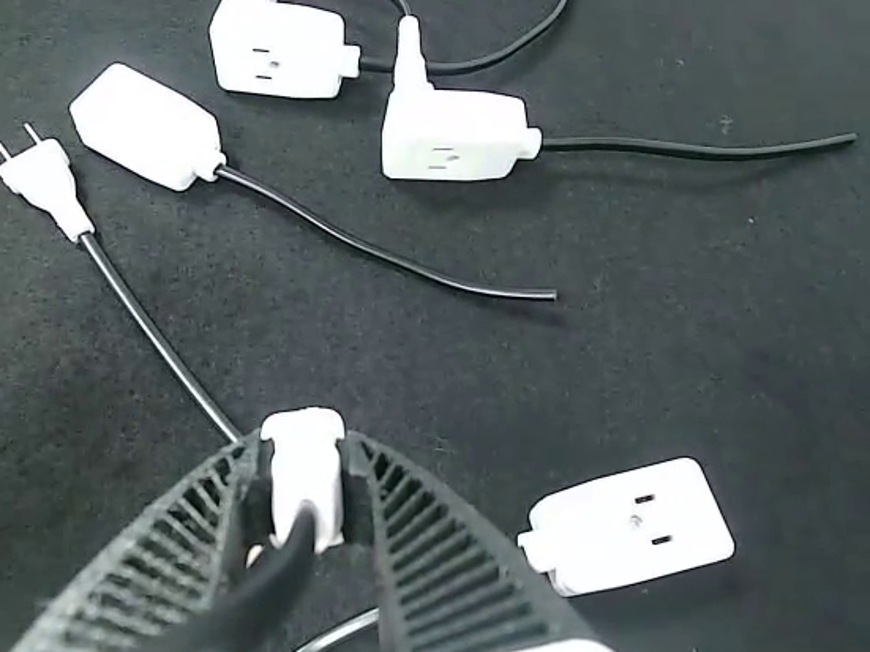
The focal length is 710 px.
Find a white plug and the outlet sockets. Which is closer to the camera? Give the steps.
White plug: at (300, 471), depth ~ 12.2 cm
Outlet sockets: at (280, 49), depth ~ 27.1 cm
Depths: 12.2 < 27.1
Closer to the camera: white plug
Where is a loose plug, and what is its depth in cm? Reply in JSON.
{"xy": [40, 169], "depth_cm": 26.7}
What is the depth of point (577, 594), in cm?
19.9
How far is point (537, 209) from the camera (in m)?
0.271
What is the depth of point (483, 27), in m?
0.311
